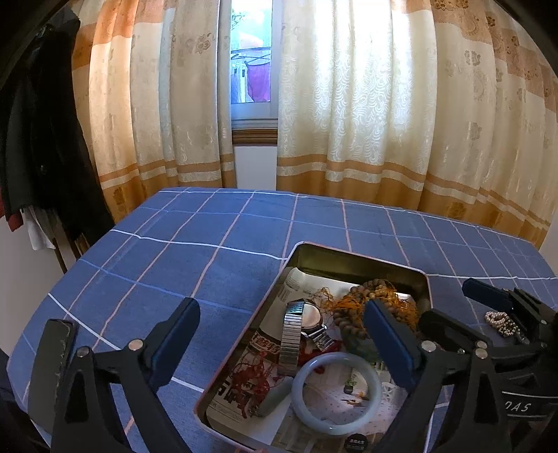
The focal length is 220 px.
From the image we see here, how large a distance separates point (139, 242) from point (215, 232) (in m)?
0.13

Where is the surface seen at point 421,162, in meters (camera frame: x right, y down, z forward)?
(0.498, -0.279, 0.610)

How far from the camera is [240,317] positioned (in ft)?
0.66

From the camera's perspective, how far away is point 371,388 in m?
0.13

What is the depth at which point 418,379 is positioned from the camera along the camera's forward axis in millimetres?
52

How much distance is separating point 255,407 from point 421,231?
38.4 cm

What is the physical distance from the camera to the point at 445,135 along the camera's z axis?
545 millimetres

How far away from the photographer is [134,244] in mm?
290

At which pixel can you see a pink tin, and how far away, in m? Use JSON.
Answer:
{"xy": [349, 265], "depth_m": 0.227}

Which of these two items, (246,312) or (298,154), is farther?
(298,154)

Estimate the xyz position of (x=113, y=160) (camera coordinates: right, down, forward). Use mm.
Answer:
(-730, -350, 677)

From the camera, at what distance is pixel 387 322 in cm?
8.5

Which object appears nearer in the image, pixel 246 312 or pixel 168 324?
pixel 168 324

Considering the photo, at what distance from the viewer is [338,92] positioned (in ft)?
1.68

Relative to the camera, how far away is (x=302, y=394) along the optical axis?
5.04 inches

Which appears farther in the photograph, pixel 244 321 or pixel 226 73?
pixel 226 73

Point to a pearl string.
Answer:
(500, 321)

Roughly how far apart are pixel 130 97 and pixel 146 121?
14.0 centimetres

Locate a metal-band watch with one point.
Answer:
(291,335)

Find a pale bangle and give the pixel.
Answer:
(337,383)

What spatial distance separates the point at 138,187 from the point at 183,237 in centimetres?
77.0
